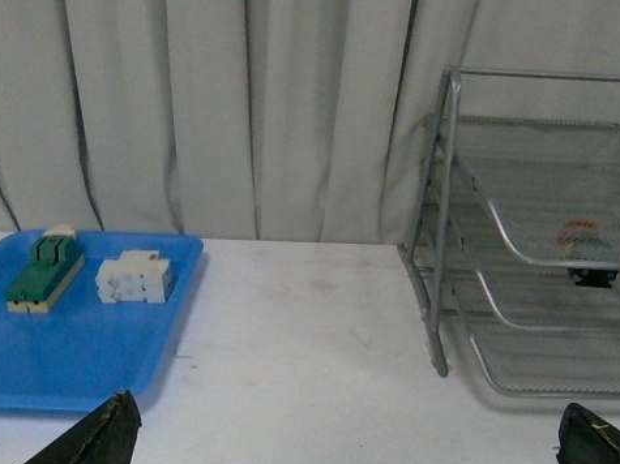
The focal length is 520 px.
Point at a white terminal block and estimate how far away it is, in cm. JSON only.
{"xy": [139, 275], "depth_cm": 59.0}
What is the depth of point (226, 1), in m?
0.561
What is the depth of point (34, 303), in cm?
57.2
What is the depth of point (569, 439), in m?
0.095
